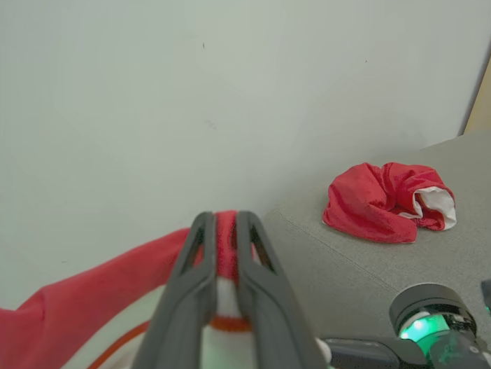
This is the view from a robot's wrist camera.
The width across the fabric at pixel (394, 199) works out to 13.1 centimetres.
In this image, the depth of the fabric at pixel (394, 199) is roughly 55.0 centimetres.
